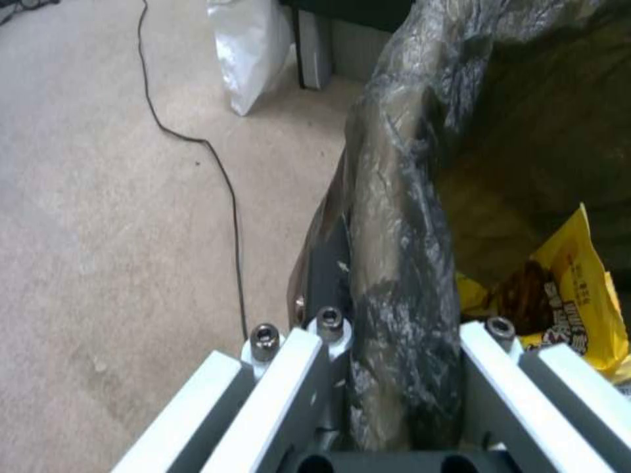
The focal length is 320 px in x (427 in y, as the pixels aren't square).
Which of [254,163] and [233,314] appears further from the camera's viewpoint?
[254,163]

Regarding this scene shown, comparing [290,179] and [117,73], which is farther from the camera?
[117,73]

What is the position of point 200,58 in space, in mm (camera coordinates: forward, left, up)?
(1086, 394, 460)

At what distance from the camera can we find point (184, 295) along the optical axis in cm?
60.4

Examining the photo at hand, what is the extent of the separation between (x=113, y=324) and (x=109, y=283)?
0.080 meters

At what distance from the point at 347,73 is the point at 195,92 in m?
0.459

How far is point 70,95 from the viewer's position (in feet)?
3.356

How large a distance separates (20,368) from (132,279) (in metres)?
0.202

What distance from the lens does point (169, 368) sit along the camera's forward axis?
53.4 cm

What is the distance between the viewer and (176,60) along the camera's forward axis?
109.3 centimetres

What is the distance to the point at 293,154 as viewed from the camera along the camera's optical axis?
790mm

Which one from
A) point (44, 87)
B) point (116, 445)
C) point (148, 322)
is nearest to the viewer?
point (116, 445)

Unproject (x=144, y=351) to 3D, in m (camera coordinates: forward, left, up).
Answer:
(0.554, 0.298, -0.146)

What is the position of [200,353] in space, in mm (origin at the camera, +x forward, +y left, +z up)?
(544, 197, -145)

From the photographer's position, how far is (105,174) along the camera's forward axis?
0.806m

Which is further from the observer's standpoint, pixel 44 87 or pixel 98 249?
pixel 44 87

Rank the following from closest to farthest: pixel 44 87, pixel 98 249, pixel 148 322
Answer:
pixel 148 322
pixel 98 249
pixel 44 87

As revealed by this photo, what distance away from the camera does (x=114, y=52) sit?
3.824 feet

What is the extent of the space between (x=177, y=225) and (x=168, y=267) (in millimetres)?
87

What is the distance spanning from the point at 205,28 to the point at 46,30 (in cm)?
69.5

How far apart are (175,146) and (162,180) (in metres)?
0.100

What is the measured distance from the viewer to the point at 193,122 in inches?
35.18

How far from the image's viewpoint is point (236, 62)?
82.5 cm
